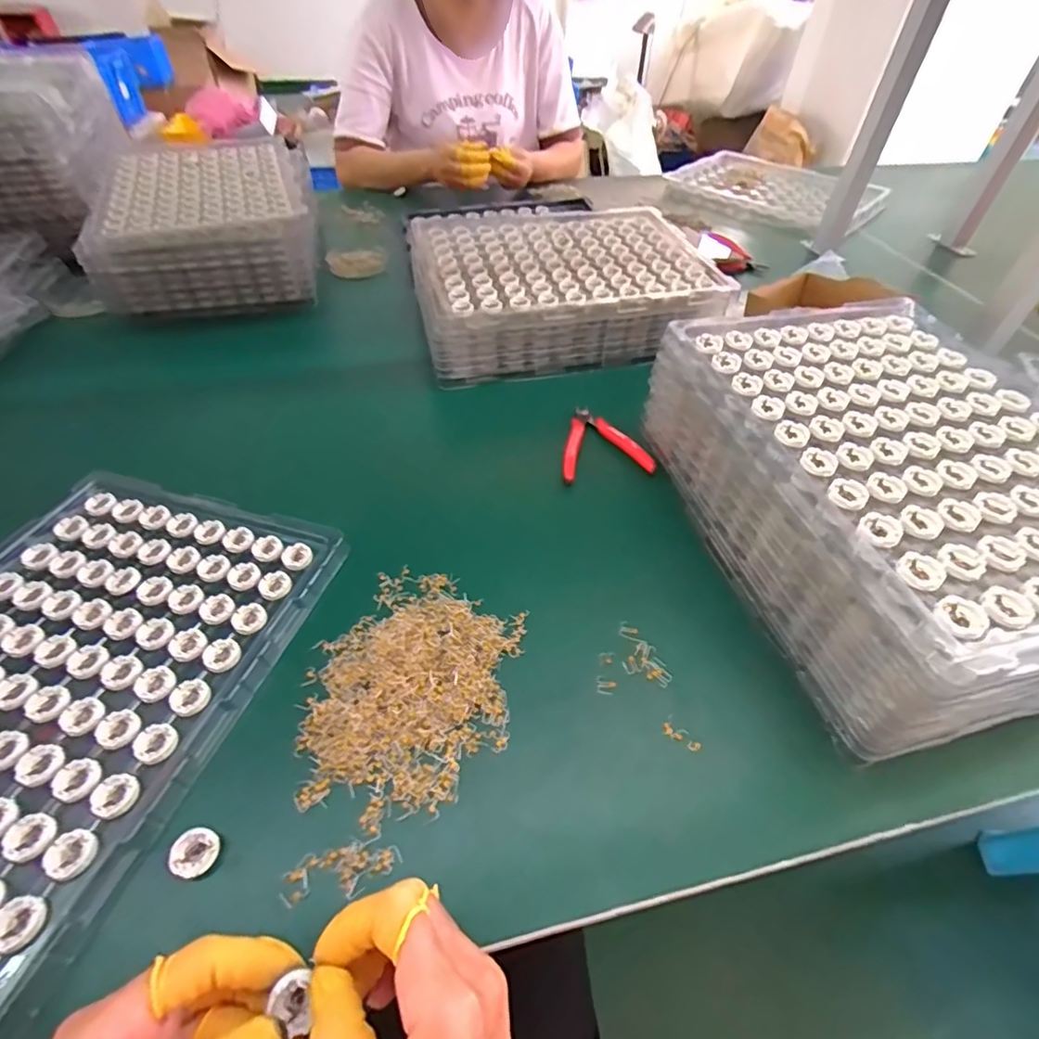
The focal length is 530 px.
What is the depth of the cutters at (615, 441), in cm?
54.7
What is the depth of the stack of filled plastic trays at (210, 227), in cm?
82.1
